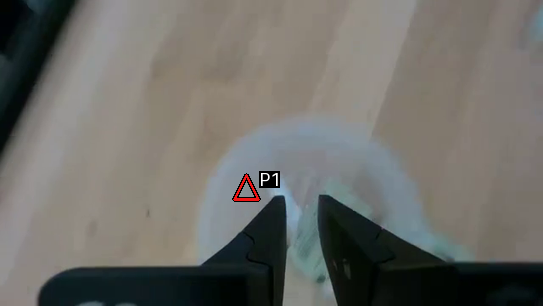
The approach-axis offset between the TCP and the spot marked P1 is 8.4 cm.
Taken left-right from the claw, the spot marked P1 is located 3.0 cm to the left.
